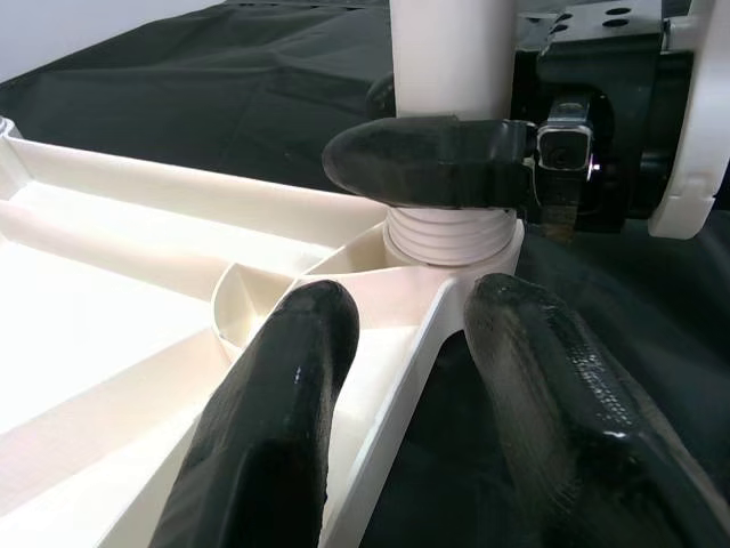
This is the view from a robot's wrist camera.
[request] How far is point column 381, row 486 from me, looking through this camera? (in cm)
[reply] It's 14.0 centimetres away.
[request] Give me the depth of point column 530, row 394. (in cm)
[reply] Somewhere near 6.6 centimetres.
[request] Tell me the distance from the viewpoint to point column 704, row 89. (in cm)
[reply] Depth: 10.3 centimetres.
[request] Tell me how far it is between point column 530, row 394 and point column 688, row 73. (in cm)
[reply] Around 9.2 centimetres.
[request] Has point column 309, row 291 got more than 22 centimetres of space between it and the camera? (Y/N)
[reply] N
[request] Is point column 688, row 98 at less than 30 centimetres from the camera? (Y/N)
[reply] Y
